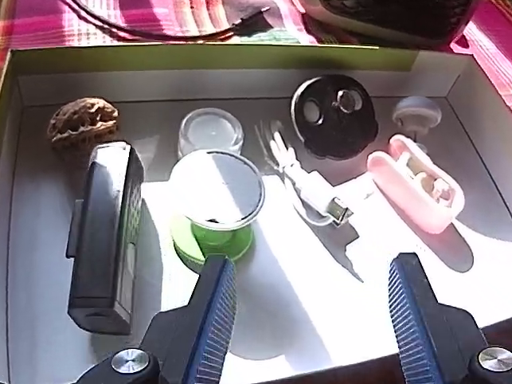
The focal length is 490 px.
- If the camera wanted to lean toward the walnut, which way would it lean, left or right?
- Left
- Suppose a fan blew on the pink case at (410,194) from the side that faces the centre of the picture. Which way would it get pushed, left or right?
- Right
